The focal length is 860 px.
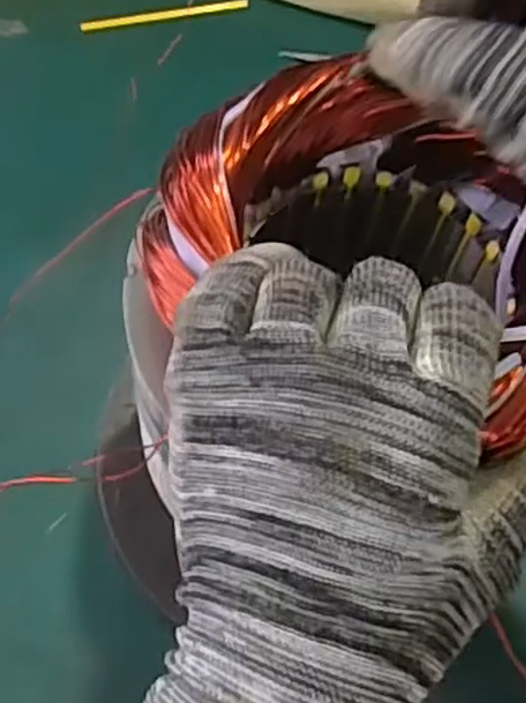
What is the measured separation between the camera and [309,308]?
20.4 cm

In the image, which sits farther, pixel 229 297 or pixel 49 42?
pixel 49 42

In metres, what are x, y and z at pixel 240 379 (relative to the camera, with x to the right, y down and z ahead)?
(-0.005, 0.007, 0.204)

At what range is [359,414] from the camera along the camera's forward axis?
0.19m

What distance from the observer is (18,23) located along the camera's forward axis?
0.54 metres

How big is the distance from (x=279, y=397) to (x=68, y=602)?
226 millimetres

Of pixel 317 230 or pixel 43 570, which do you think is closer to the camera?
pixel 317 230

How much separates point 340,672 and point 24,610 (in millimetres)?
215

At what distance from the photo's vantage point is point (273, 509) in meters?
0.20

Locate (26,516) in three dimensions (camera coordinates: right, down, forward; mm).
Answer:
(-108, 75, 386)

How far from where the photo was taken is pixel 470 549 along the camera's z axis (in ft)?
0.71

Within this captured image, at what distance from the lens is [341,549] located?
19.4 cm

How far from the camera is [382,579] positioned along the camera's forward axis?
19.5 cm

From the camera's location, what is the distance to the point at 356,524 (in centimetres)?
19.3

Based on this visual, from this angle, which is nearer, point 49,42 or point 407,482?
point 407,482

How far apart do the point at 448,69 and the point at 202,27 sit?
0.35 metres

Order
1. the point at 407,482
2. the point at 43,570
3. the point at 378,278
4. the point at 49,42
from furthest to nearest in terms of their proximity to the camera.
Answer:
the point at 49,42, the point at 43,570, the point at 378,278, the point at 407,482

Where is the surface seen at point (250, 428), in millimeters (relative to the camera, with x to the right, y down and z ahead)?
(-3, 18, 203)

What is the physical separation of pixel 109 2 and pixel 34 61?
69mm

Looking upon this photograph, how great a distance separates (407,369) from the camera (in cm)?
19.8

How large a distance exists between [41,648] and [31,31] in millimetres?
376

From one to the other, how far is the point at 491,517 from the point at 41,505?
0.23 meters

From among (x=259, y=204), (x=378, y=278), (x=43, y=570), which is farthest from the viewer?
(x=43, y=570)
